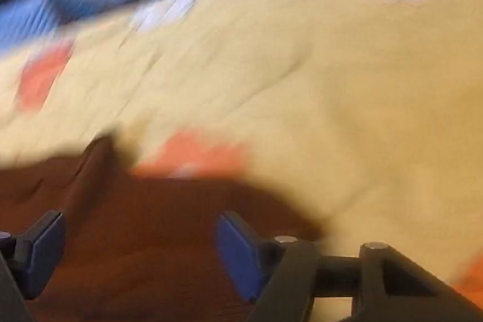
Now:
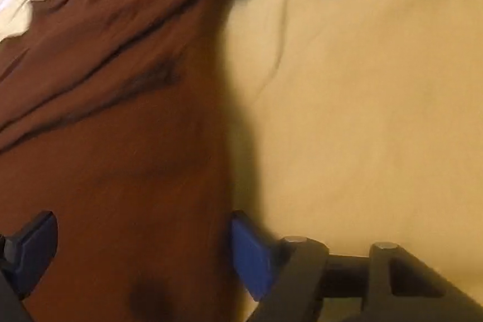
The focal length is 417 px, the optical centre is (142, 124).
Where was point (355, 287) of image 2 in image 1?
on the gripper
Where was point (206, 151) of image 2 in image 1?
out of view
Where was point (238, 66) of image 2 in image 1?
out of view
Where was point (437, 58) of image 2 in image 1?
out of view
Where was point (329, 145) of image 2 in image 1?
out of view
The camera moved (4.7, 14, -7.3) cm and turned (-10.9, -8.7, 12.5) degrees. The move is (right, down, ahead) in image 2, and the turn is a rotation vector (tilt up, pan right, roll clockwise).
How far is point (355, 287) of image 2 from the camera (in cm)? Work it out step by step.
Same point in image 1: it moves with the camera, so can't triangulate
Estimated depth ≈ 8.0 cm
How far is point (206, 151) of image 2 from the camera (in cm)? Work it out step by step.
Same point in image 1: out of view, so can't triangulate
Estimated depth ≈ 17.6 cm
